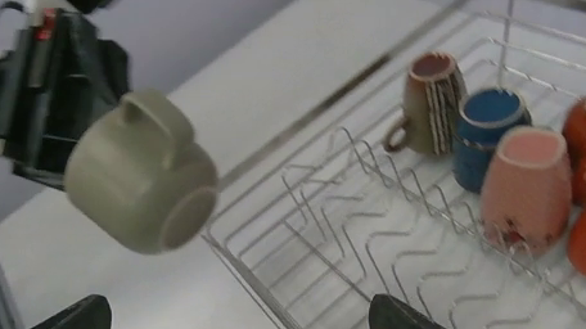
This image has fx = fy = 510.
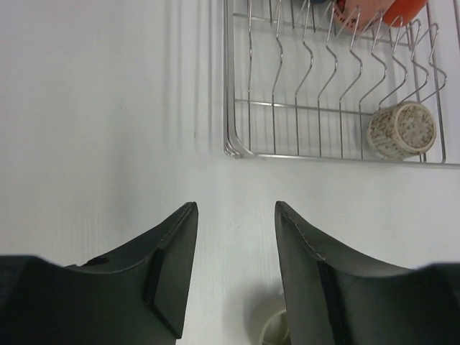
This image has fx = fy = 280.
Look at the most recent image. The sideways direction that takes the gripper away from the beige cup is left.
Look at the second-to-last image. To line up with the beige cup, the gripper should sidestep left.
